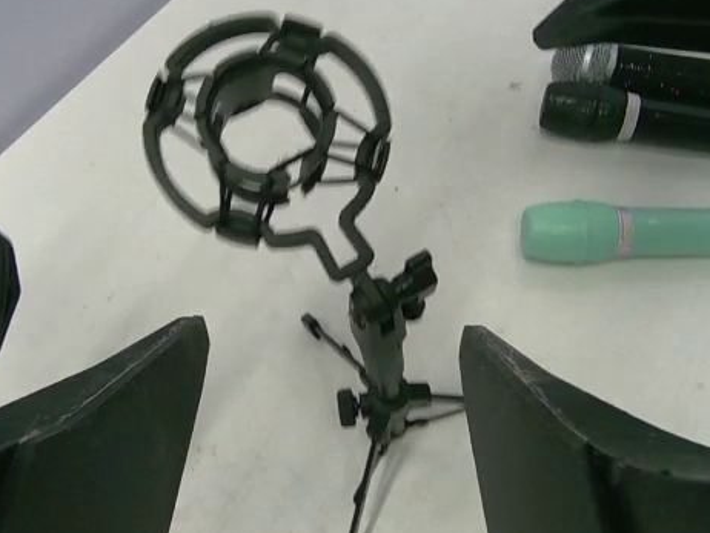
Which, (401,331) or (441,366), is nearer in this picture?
(401,331)

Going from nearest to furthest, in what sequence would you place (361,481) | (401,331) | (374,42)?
(401,331)
(361,481)
(374,42)

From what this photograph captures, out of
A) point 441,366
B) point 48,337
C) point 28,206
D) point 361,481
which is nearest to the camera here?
point 361,481

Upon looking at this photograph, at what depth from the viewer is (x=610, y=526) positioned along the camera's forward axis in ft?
0.20

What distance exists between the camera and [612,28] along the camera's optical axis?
0.24m

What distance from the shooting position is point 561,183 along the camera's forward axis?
0.48 metres

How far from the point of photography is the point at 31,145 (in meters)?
0.56

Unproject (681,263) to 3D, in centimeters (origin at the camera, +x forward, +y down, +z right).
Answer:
(43.6, -0.2, 23.6)

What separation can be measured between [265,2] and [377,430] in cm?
49.2

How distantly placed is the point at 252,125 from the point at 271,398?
0.845ft

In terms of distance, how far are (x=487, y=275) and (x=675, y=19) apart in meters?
0.25

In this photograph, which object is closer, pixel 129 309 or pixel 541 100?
pixel 129 309

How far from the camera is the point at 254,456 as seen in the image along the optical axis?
399 mm

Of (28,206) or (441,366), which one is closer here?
(441,366)

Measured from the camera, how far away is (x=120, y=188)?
52.6 cm

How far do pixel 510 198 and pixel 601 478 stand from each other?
0.43 meters

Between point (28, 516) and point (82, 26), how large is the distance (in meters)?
0.63

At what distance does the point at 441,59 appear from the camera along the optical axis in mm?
566

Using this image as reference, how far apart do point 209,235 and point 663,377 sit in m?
0.35

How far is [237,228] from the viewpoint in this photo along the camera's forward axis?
227mm

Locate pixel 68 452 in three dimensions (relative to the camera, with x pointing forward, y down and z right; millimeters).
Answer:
(80, 25, -39)

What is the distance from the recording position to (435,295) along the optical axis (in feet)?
1.46

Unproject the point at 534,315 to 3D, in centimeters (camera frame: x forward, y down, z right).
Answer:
(42.9, 3.5, 12.7)
